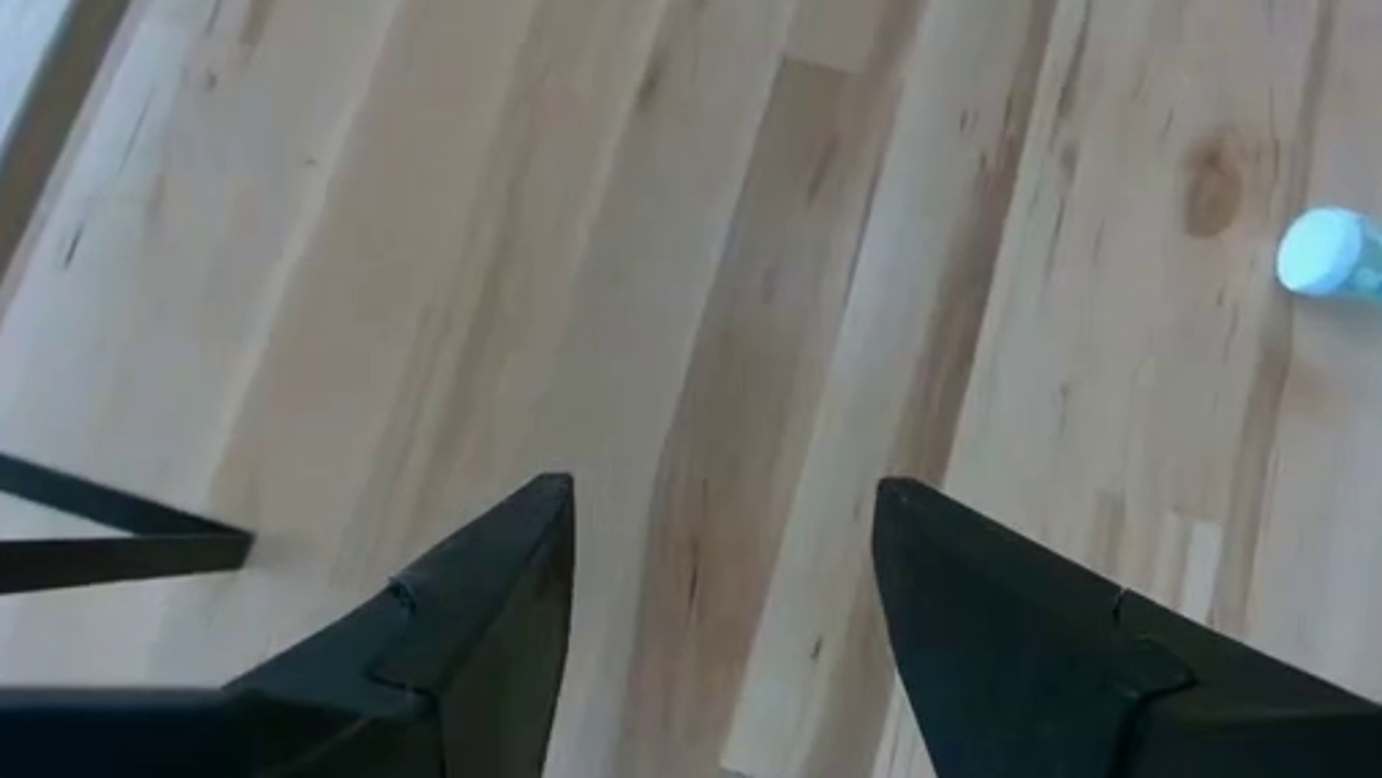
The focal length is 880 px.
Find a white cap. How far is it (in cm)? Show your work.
Position in the image: (1323, 238)
Opposite edges: (1319, 208), (1319, 295)
Size in pixels = 295 − 208 = 87 px
Physical size ≈ 2.7 cm
Distance from the camera = focal length × physical size / size in pixels = 880 × 2.7 / 87 = 27.3 cm
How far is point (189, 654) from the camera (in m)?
0.265
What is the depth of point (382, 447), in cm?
27.7
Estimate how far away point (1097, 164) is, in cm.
29.6
